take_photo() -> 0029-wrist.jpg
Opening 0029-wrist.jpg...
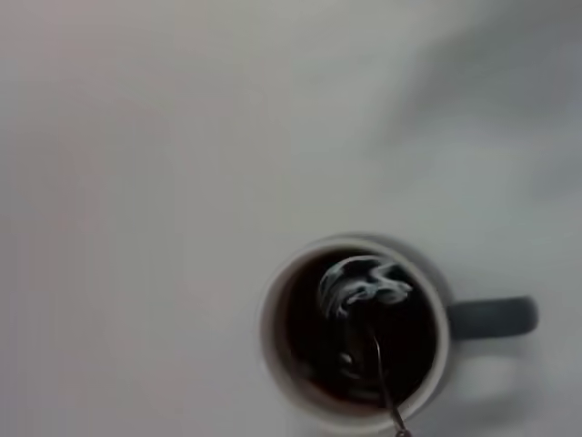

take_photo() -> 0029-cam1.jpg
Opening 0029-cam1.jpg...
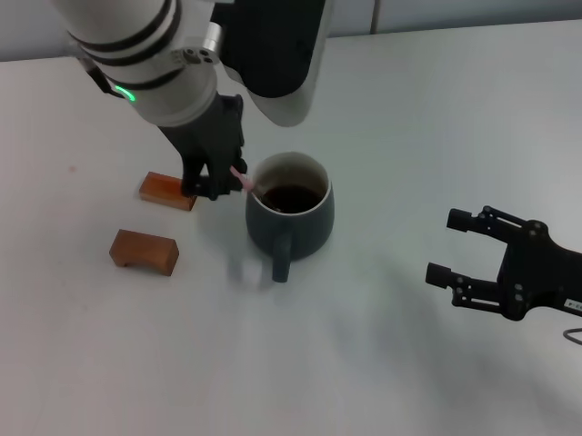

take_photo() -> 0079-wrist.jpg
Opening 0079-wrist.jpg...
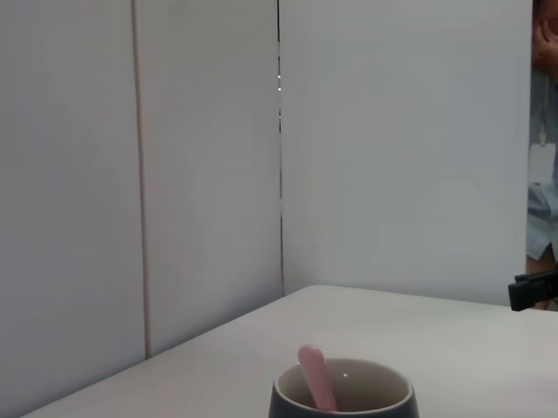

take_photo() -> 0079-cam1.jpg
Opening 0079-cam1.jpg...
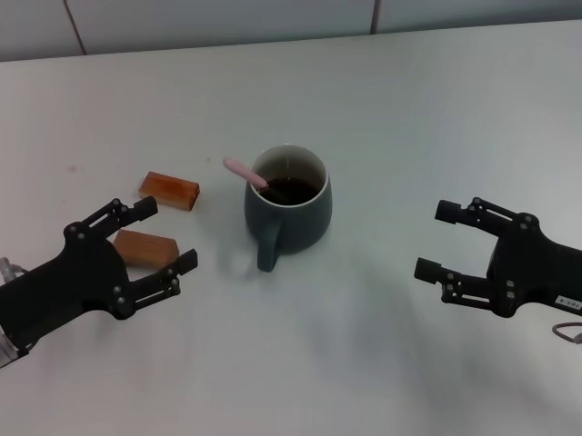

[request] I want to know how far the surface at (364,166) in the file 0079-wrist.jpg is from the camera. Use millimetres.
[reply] Around 900 mm.
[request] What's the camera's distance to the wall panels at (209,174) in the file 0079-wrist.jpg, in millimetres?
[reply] Around 743 mm.
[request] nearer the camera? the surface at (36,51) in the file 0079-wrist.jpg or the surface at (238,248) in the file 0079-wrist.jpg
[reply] The surface at (36,51) in the file 0079-wrist.jpg.
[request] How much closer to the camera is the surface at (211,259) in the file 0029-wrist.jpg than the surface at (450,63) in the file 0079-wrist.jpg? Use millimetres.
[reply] 488 mm.
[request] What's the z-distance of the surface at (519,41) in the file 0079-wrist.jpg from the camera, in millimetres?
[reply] Around 787 mm.
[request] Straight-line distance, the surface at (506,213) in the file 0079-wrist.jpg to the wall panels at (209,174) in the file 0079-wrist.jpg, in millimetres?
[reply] Around 454 mm.
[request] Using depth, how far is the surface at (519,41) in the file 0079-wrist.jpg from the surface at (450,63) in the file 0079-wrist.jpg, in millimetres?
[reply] Around 98 mm.
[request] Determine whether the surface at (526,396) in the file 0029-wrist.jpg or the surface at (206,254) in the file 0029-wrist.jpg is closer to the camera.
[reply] The surface at (526,396) in the file 0029-wrist.jpg.
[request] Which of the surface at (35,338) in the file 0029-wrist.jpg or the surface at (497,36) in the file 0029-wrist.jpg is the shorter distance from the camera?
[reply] The surface at (497,36) in the file 0029-wrist.jpg.
